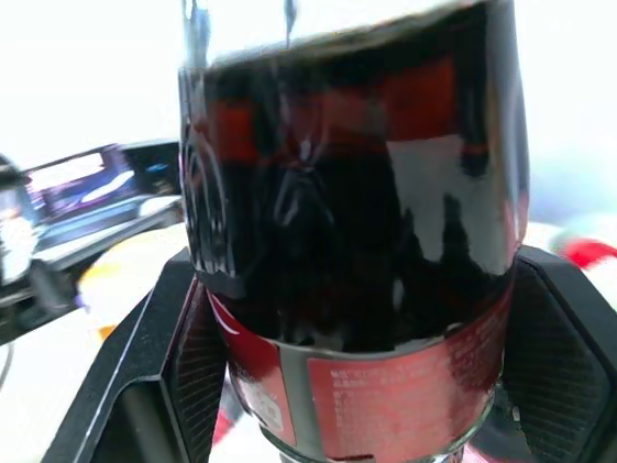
> Camera-to-spot at pixel 187,144 range, in inches?
2.4 inches
> I want to know how far the spot at pixel 609,321 is from the camera. Use inches.
2.5 inches
> Estimate the camera's range to the spot at pixel 360,454. Use inches.
2.6 inches
> Would the spot at pixel 513,46 be more than 2 inches from the camera in this shot? (yes/no)
yes
> What's the depth to the spot at pixel 255,409, in inches?
2.8 inches
> How far is the spot at pixel 472,412 from me, looking through this camera, in inches?
2.8 inches
